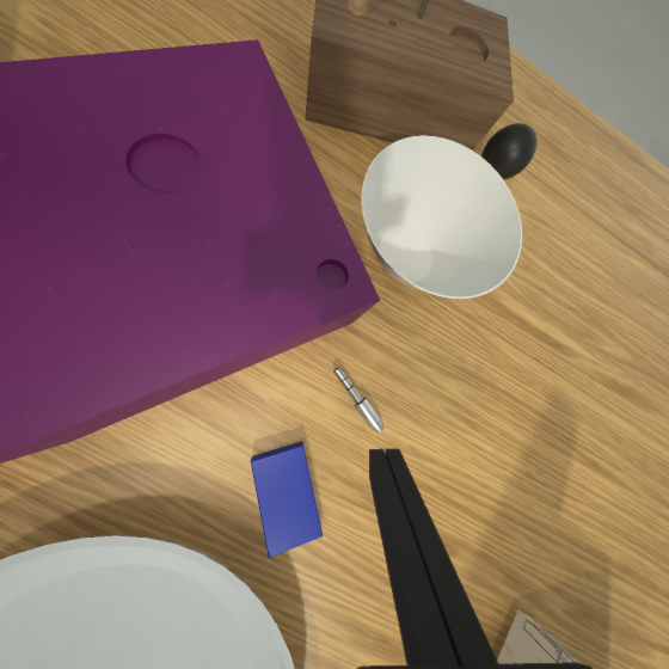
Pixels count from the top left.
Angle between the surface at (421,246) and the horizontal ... 0 deg
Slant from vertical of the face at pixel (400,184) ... 30 deg
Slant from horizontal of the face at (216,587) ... 35 deg
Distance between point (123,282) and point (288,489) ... 0.146 m
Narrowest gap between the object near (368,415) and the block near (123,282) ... 0.026 m
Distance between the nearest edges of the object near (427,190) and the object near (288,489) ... 0.123 m
